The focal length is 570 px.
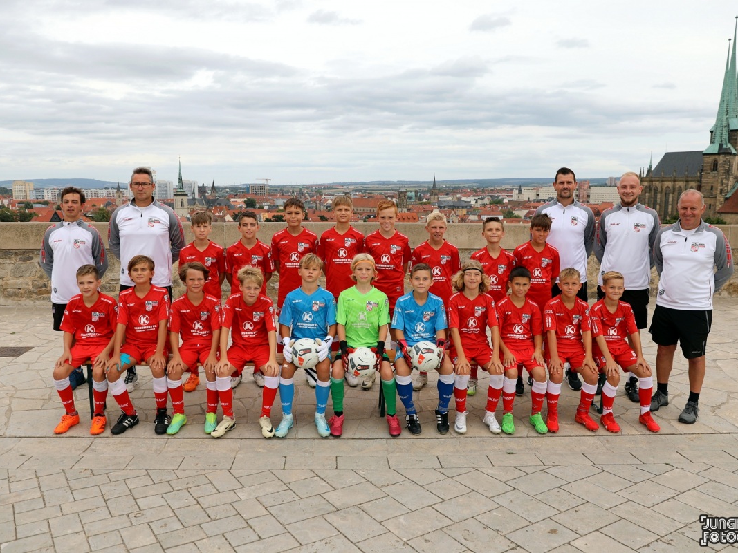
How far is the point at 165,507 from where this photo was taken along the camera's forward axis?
301 centimetres

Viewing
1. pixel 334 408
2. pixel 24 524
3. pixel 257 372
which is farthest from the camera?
pixel 257 372

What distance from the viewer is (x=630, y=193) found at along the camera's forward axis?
15.0 ft

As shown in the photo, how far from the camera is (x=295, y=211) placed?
4.92 metres

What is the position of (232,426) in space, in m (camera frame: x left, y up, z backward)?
(0.98, -1.07, -4.07)

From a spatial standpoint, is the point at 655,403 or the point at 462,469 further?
the point at 655,403

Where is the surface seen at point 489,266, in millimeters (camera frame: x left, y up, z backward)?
(-1004, 83, -4708)

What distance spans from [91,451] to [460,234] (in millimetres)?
5823

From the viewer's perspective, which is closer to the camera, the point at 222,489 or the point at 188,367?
the point at 222,489

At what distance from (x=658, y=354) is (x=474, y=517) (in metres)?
2.50

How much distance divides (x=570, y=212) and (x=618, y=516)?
8.86 ft

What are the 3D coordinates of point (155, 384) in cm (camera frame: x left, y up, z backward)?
(153, -77, -407)

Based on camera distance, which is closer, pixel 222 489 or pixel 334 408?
pixel 222 489

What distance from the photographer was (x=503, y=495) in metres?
3.14

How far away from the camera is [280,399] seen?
4594mm

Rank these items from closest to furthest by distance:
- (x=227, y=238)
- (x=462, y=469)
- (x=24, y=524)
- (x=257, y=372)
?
(x=24, y=524) → (x=462, y=469) → (x=257, y=372) → (x=227, y=238)

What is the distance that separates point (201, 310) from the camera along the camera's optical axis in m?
4.30

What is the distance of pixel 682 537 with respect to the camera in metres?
2.71

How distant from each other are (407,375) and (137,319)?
2047 millimetres

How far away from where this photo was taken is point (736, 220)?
66.7 meters

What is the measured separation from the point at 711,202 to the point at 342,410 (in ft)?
289

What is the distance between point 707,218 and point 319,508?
80914mm

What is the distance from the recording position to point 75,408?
4.27 metres
